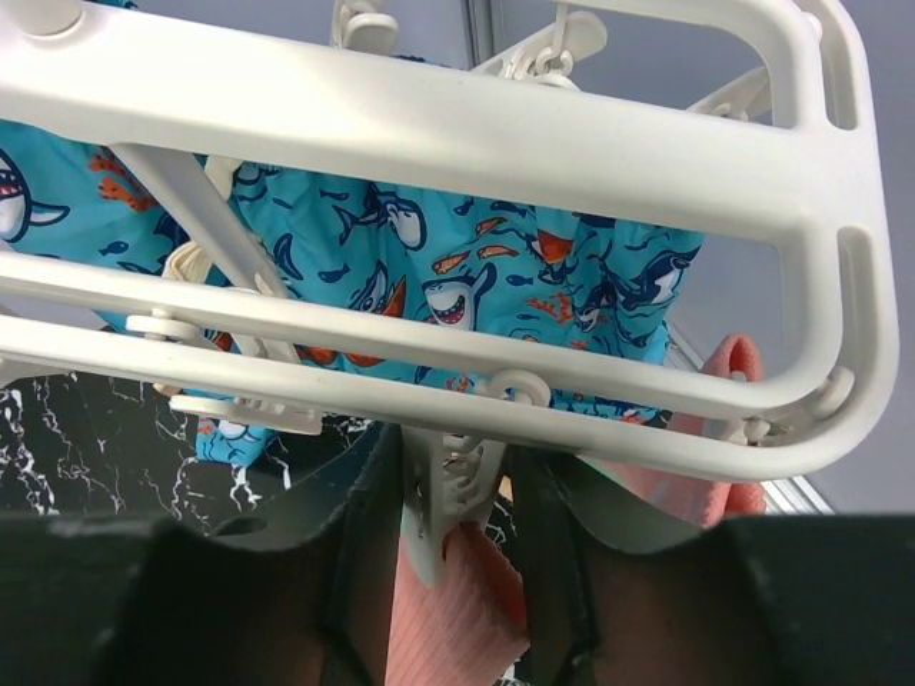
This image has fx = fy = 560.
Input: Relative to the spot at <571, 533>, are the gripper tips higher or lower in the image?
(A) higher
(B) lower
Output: (A) higher
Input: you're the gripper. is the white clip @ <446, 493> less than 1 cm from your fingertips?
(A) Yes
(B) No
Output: (B) No
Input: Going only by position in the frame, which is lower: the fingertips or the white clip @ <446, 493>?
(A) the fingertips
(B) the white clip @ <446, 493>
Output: (B) the white clip @ <446, 493>
